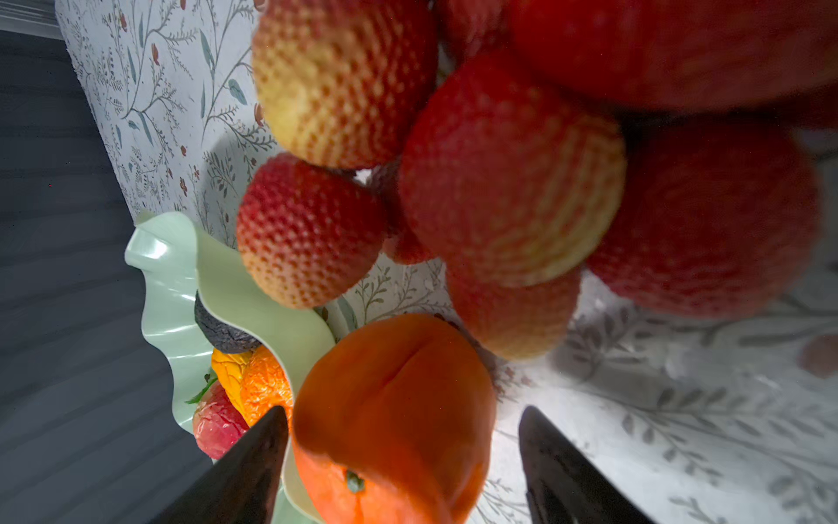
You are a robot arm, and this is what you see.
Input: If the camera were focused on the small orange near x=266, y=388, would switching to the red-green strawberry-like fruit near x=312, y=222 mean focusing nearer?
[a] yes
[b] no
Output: [a]
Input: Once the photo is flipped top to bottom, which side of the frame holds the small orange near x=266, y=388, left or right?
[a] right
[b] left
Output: [b]
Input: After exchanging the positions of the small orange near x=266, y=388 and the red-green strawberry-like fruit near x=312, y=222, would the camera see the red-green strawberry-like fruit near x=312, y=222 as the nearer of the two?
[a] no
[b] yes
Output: [a]
